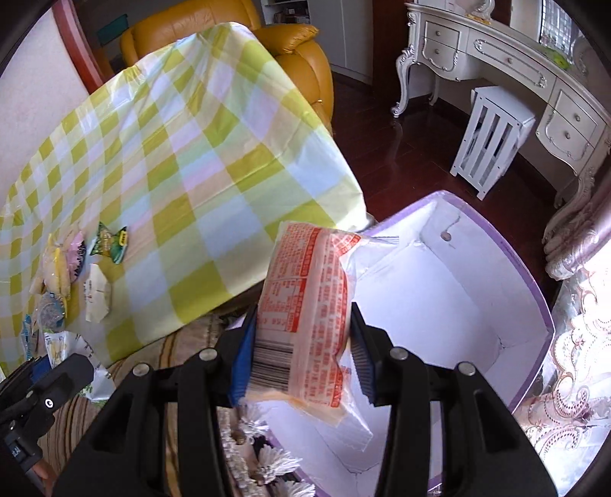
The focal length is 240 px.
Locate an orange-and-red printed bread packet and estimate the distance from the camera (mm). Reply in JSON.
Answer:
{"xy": [306, 302], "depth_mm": 97}

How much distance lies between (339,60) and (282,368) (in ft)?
7.467

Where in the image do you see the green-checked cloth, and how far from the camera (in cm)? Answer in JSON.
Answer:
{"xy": [183, 161], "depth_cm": 29.2}

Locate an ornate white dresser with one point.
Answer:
[508,57]

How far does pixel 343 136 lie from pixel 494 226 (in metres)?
0.931

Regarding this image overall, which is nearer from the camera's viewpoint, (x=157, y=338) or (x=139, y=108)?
(x=157, y=338)

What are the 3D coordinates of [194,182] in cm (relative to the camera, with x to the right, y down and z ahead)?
(-14.1, -8.9, 26.7)

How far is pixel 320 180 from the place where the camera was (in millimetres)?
236

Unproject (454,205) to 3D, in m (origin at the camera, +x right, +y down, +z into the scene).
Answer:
(0.187, -0.057, 0.247)

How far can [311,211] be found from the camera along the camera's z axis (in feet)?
0.733

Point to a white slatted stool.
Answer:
(493, 138)

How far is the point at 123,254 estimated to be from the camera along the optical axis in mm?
228

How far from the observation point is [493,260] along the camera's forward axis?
230 millimetres

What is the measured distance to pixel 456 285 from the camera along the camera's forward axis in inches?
11.93

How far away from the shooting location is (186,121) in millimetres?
330

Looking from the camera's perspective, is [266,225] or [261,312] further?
[266,225]

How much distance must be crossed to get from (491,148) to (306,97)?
32.85 inches

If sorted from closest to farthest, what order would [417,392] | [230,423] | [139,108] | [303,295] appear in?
[417,392] < [303,295] < [230,423] < [139,108]

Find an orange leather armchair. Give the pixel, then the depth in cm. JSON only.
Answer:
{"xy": [302, 65], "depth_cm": 78.3}

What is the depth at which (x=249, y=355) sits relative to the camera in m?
0.090

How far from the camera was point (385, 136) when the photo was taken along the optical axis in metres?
1.176

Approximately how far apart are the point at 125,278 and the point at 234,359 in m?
0.234
